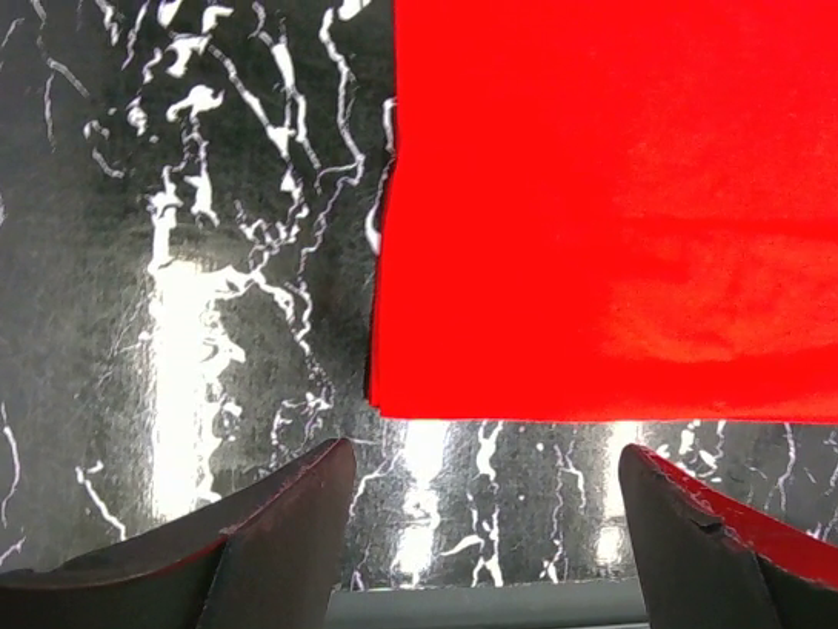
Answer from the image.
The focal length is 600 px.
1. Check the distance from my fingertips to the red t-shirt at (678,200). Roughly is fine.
9 inches.
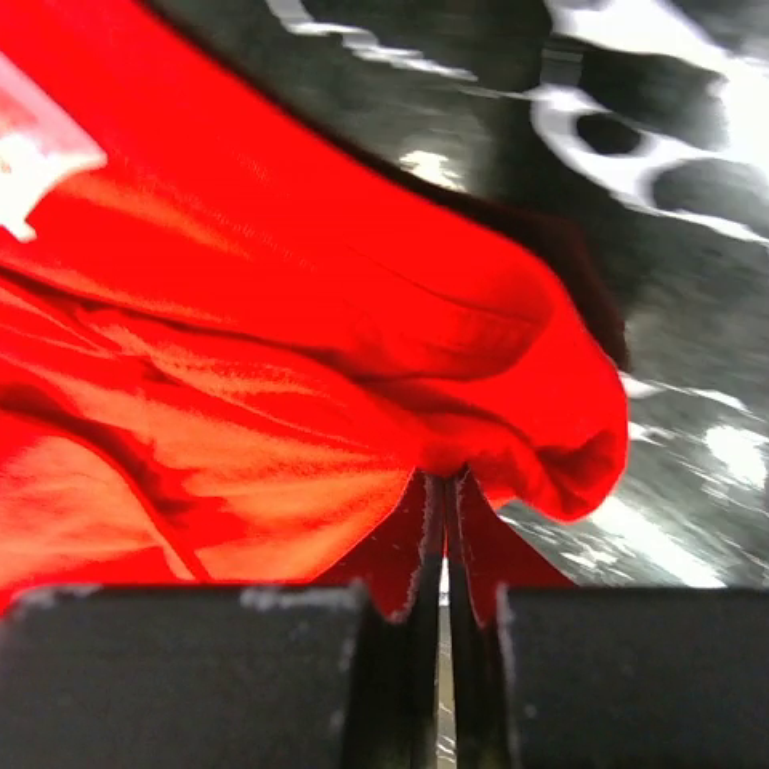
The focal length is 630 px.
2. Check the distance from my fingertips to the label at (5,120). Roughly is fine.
4 inches.
